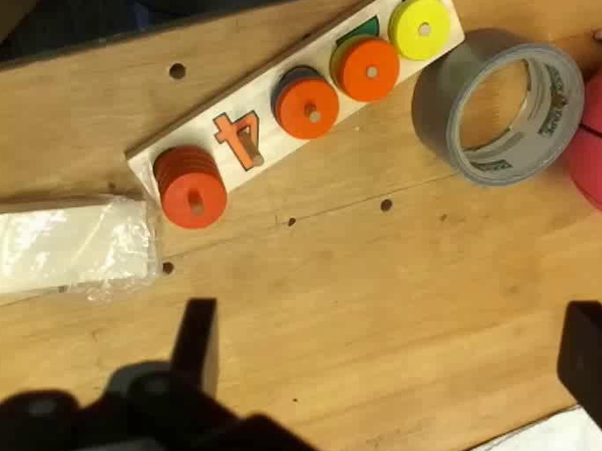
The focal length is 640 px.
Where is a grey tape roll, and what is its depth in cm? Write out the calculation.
Pixel: (515, 156)
Edge pixels: (442, 59), (563, 150)
Span in the image = sqrt((563 - 442)^2 + (150 - 59)^2) = 151 px
Real span: about 9.9 cm
Depth = focal length * real span / span in the image = 640 * 9.9 / 151 = 42.0 cm
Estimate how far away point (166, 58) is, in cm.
37.0
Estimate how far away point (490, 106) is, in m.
0.439
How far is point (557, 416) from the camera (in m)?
0.611
